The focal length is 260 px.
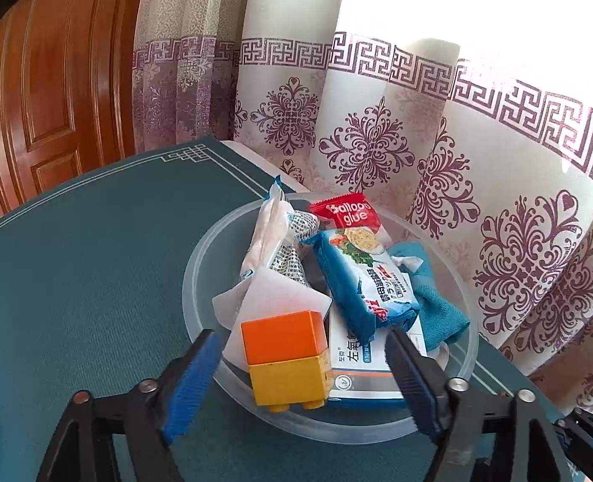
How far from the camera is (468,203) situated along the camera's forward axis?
0.214 metres

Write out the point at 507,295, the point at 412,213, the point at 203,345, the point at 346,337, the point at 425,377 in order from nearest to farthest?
the point at 425,377 → the point at 203,345 → the point at 346,337 → the point at 507,295 → the point at 412,213

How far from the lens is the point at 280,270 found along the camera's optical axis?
6.61 inches

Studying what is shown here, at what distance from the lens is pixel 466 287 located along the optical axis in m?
0.194

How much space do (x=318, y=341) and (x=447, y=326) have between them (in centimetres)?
10.4

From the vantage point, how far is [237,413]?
0.421 feet

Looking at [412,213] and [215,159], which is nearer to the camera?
[412,213]

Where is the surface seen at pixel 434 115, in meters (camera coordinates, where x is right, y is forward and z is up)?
(0.169, 0.265, 0.160)

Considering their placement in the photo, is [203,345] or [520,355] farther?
[520,355]

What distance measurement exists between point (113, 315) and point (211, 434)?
118 millimetres

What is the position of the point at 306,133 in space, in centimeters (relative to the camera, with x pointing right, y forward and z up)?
(1.7, 44.9, 19.7)

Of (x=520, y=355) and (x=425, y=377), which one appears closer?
(x=425, y=377)

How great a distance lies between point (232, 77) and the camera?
49.0 cm

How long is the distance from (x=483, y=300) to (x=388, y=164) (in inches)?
8.81

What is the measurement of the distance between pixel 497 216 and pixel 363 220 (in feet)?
0.423

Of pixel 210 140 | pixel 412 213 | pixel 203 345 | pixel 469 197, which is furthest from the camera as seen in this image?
pixel 210 140

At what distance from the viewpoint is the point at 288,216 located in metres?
0.208

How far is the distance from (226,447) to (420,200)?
282 mm

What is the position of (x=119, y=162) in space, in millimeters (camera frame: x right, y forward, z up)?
(-301, 356, 141)

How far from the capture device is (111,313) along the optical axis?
0.162 meters

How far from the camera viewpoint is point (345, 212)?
22.6 centimetres

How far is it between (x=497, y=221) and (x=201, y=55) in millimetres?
509

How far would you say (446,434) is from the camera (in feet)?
0.151
